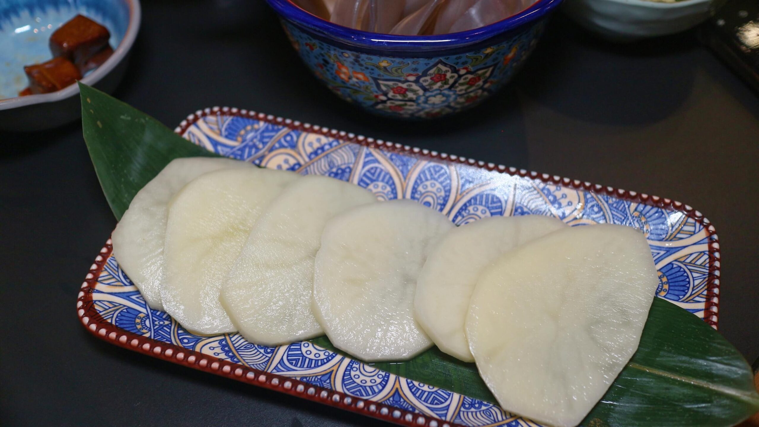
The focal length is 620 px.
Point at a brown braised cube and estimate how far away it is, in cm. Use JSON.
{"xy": [79, 39], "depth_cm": 34.0}
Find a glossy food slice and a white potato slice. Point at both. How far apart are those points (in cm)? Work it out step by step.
Glossy food slice: pixel (561, 319), depth ≈ 24.1 cm
White potato slice: pixel (285, 262), depth ≈ 26.1 cm
Gap in the image plane ≈ 11.3 cm
Depth gap = 26.1 - 24.1 = 2.0 cm
Total distance = √(gap in the image plane² + depth gap²) = √(11.3² + 2.0²) = 11.5 cm
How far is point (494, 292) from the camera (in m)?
0.242
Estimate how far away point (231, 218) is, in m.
0.273
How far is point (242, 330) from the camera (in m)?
0.251
